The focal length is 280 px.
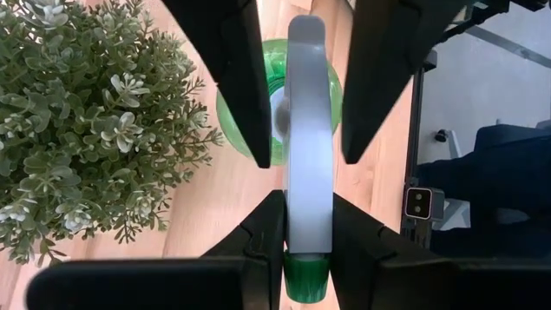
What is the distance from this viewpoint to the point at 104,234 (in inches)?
12.41

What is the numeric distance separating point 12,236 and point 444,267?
211 mm

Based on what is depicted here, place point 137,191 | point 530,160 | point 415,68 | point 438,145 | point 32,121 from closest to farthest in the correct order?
point 415,68 → point 32,121 → point 137,191 → point 530,160 → point 438,145

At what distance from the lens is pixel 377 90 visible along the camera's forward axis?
0.075 metres

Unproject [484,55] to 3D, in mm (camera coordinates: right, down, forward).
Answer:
(1295, -618, 1713)

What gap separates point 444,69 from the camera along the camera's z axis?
160.2cm

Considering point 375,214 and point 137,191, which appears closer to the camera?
point 137,191

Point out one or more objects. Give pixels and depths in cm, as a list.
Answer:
- bottle [308,189]: 8.9 cm

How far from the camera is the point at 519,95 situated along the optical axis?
177.6 cm

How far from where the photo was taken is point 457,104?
1.607 m

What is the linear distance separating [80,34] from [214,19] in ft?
0.414

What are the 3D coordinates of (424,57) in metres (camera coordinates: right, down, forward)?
(0.037, -0.024, 0.068)

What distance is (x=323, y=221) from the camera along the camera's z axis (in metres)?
0.087

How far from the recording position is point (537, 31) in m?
1.890

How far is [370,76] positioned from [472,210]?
3.658 feet

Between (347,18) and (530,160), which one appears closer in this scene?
(347,18)

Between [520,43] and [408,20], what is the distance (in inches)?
97.37

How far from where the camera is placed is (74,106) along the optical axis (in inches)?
5.73
